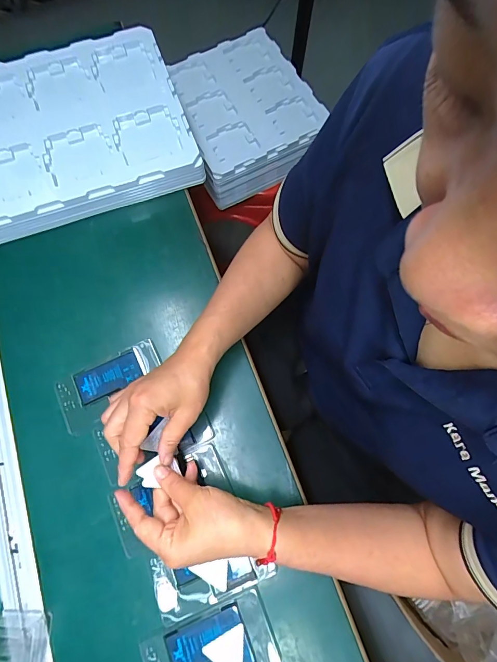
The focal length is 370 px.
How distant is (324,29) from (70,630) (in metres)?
1.33

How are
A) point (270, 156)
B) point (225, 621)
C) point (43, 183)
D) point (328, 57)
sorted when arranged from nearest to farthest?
point (225, 621) < point (43, 183) < point (270, 156) < point (328, 57)

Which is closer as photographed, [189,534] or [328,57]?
[189,534]

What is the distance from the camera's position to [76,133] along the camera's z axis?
525mm

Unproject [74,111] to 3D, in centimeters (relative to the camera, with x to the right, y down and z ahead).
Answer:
(-28.2, -35.5, 59.2)

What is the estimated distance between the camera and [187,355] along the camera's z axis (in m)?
0.38

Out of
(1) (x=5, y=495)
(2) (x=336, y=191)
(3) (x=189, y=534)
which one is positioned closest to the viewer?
(2) (x=336, y=191)

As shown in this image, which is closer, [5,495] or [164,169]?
[5,495]

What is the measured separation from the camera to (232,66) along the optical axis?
809mm

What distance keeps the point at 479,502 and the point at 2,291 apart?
1.892ft

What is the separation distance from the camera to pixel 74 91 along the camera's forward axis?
1.847 feet

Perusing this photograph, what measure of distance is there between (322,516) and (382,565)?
67 mm

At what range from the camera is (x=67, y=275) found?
1.686 feet

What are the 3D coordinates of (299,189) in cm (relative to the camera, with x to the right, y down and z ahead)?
(5.0, -13.9, 36.0)

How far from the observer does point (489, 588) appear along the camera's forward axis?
0.968 feet

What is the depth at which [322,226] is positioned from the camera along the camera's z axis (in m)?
0.32

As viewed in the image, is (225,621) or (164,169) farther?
(164,169)

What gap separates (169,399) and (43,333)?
0.811 ft

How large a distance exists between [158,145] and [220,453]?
42.7 centimetres

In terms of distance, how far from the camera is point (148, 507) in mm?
405

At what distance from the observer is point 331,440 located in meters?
0.59

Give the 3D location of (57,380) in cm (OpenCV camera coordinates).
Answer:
(-23.6, 6.1, 45.1)

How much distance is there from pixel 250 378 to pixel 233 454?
0.09 metres
